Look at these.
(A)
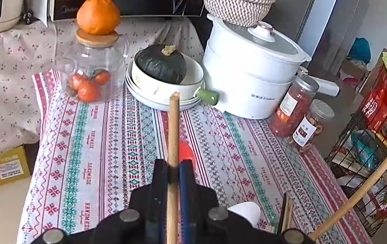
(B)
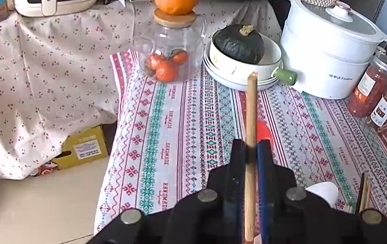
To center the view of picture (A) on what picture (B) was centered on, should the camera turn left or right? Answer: left
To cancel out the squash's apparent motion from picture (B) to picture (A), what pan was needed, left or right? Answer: left
